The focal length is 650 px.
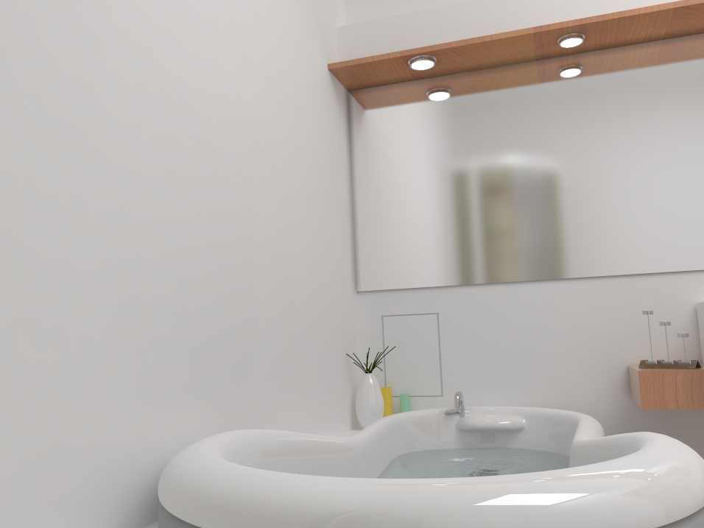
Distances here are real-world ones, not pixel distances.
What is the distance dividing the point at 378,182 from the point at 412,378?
0.84m

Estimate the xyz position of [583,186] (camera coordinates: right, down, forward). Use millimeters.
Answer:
(894, -299, 2533)

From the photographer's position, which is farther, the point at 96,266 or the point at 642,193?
the point at 642,193

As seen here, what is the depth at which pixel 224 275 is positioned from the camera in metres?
1.69

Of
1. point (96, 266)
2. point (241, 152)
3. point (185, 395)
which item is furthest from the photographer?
point (241, 152)

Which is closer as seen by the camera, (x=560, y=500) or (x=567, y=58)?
(x=560, y=500)

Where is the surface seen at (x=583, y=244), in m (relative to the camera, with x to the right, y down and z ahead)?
(0.89, -0.07, 2.51)

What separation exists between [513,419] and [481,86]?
133 centimetres

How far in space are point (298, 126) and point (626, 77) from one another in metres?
1.29

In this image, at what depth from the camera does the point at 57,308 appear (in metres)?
1.12

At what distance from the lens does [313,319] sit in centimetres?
227

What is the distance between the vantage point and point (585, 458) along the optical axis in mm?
1538

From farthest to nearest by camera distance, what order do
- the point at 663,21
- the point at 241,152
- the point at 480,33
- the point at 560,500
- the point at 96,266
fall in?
the point at 480,33 > the point at 663,21 > the point at 241,152 > the point at 96,266 > the point at 560,500

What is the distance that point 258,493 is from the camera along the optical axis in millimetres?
901

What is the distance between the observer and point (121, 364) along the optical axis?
127cm

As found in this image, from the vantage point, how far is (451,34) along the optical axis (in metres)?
2.62

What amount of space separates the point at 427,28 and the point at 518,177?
71cm

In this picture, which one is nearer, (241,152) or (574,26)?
(241,152)

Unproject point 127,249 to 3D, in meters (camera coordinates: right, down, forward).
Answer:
(-0.45, -0.03, 1.31)

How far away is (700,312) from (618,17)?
3.52ft

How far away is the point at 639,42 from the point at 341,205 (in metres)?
1.31

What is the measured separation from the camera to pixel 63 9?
118 cm

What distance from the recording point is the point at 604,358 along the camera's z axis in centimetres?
246
